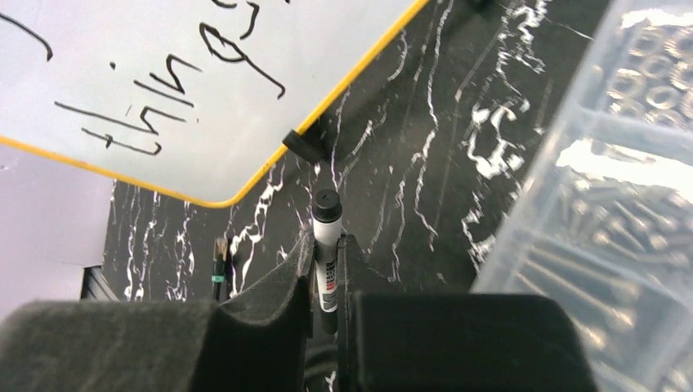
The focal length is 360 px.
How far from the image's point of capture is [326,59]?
0.23 meters

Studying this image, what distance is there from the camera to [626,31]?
15.9 cm

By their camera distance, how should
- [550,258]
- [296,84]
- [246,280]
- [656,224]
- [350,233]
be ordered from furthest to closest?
[246,280], [350,233], [296,84], [550,258], [656,224]

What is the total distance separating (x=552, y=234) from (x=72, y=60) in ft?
0.91

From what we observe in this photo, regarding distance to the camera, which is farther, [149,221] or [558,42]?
[149,221]

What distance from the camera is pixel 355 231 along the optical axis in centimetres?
25.9

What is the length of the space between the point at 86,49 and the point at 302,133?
0.14m

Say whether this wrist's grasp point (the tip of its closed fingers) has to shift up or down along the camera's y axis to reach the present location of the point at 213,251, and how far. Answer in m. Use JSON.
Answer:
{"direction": "down", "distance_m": 0.037}

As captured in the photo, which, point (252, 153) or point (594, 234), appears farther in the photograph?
point (252, 153)

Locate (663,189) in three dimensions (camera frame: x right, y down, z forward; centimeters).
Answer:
(13.4, -0.4, 14.8)

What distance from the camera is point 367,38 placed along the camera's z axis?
218mm

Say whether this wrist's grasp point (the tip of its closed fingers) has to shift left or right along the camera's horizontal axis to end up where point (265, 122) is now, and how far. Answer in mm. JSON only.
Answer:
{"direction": "left", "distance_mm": 52}

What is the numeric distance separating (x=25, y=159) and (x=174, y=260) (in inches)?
12.13

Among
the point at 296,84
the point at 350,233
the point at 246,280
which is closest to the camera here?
the point at 296,84

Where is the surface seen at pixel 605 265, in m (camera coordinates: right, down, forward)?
(0.117, 0.029, 0.158)

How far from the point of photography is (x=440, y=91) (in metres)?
0.22

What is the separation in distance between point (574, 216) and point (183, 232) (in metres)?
0.39

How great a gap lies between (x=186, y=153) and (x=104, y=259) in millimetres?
447

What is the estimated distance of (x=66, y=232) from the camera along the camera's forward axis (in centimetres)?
58.2

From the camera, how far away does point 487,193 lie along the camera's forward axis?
0.658 feet

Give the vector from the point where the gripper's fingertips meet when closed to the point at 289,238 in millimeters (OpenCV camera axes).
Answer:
(-41, 15, 153)

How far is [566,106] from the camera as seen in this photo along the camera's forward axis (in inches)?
6.81

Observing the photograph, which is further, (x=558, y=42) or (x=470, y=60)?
(x=470, y=60)

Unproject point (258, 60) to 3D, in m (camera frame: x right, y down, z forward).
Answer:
(-0.055, -0.086, 0.218)

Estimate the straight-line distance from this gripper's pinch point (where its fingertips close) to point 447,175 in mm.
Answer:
101

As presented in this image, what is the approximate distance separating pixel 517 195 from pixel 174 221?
1.280ft

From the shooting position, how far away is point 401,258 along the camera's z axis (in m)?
0.23
